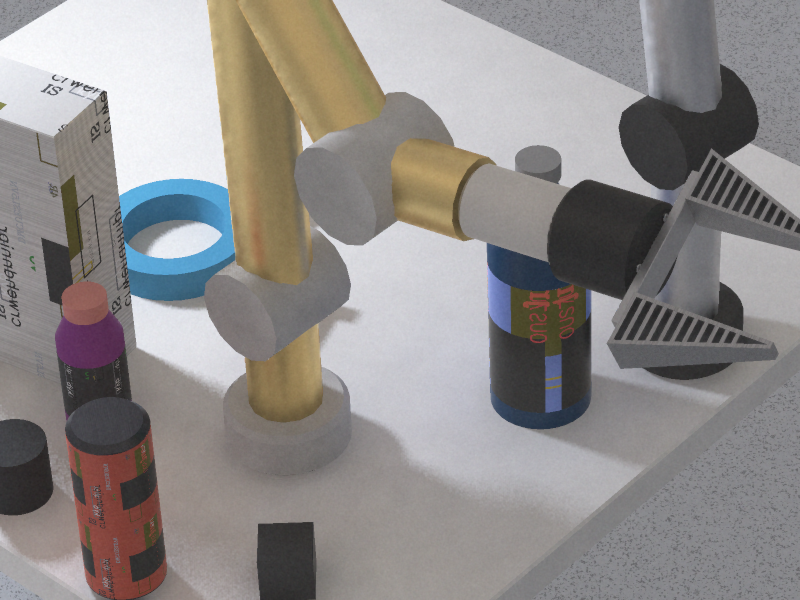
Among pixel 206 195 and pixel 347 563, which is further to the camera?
pixel 206 195

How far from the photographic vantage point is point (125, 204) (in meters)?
2.307

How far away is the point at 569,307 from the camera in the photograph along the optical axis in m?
2.074

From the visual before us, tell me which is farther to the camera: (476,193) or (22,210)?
(22,210)

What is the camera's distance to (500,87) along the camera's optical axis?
96.24 inches

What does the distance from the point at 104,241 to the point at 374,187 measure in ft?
1.250

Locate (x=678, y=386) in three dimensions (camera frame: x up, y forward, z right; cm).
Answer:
(-5.9, 216.4, 19.1)

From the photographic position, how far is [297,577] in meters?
2.003

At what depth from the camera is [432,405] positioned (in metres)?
2.158

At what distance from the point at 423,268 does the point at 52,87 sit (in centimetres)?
33.4

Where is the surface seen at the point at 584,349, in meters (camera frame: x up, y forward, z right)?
(-0.033, 2.110, 0.124)

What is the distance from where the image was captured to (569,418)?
2.136 metres

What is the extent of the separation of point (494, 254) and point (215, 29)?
0.264 m

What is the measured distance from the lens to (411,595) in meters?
2.016

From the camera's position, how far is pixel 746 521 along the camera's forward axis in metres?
2.961

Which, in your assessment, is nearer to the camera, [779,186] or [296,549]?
[296,549]

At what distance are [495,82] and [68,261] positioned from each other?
47.7 cm
